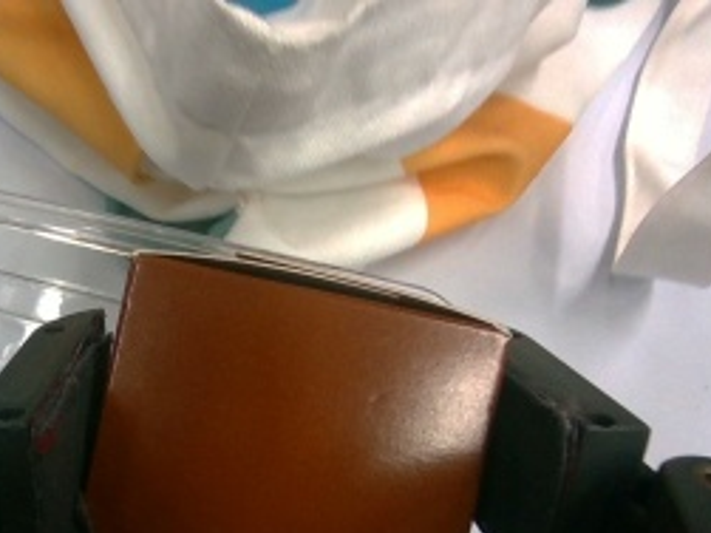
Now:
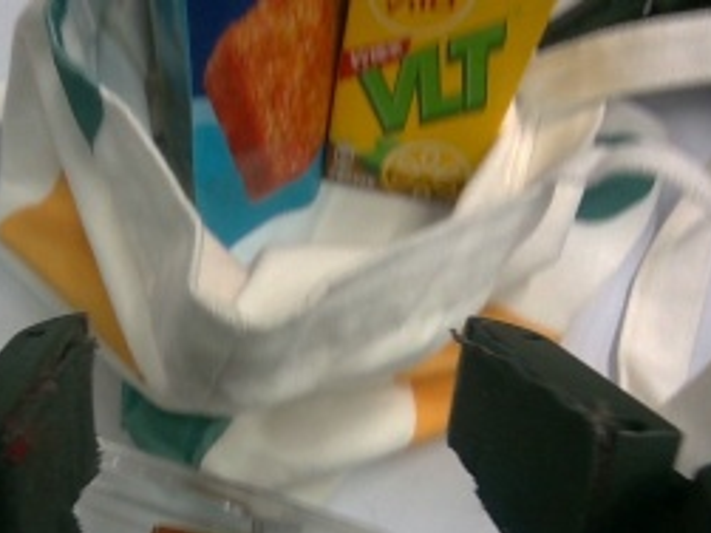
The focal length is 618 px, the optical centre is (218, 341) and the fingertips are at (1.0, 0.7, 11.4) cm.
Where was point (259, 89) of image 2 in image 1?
out of view
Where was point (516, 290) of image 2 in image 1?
[528, 74]
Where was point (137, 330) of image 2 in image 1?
[136, 104]
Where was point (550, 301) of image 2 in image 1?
[562, 88]
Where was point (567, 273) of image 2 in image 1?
[579, 59]
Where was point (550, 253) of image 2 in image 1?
[567, 28]
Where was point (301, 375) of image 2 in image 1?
[324, 141]
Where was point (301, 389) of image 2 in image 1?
[323, 160]
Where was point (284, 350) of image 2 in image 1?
[314, 91]
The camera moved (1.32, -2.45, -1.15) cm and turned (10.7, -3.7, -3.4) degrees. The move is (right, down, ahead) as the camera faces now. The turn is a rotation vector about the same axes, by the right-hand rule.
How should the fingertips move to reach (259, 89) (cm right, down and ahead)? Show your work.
Same point in image 1: out of view, so can't triangulate
Depth by eye ~ 19.7 cm
Right of the camera = (x - centre x) * depth / focal length = (259 - 218) * 19.7 / 618 = 1.3 cm
Down from the camera = (y - centre y) * depth / focal length = (89 - 341) * 19.7 / 618 = -8.0 cm
From the fingertips = (right, down, depth) - fingertips = (1.3, -8.0, 19.7) - (1.0, 0.7, 11.4) = (0.3, -8.7, 8.3) cm
Between the fingers? no
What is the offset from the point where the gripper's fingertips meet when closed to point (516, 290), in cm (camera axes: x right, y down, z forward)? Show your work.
Same point in image 1: (528, 74)
Lens distortion: small
With the camera's turn undone = (528, 74) rotated by (-10.7, 3.7, 3.4) degrees = (572, 214)
Disparity in y = 214 - 290 = -76 px
Pixels from centre = 214 - 341 = -127 px
Depth = (focal length * move down - pixels from centre * move ahead) / disparity = (618 * (-2.45) - (-127) * (-1.15)) / (-76) = (-1514.1 - 146.05) / (-76) = -1660.15 / (-76) = 21.8 cm
Right of the camera = (x - centre x) * depth / focal length = (516 - 218) * 21.8 / 618 = 10.5 cm
Down from the camera = (y - centre y) * depth / focal length = (290 - 341) * 21.8 / 618 = -1.8 cm
From the fingertips = (right, down, depth) - fingertips = (10.5, -1.8, 21.8) - (1.0, 0.7, 11.4) = (9.5, -2.5, 10.4) cm
Between the fingers? no
